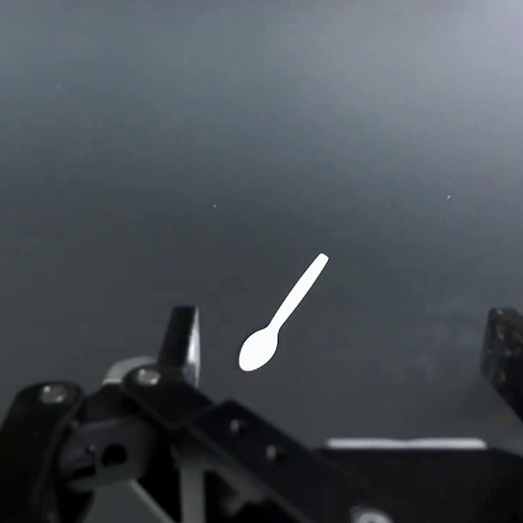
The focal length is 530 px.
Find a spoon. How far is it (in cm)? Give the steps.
Position in the image: (259, 347)
Endpoints: (242, 369), (325, 265)
Span in pixels = sqrt((325 - 242)^2 + (369 - 265)^2) = 133 px
Physical span: about 14.0 cm
Depth = focal length * physical span / span in pixels = 530 * 14.0 / 133 = 55.8 cm
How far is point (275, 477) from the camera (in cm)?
8.0
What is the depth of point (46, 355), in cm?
56.0
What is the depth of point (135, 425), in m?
0.111
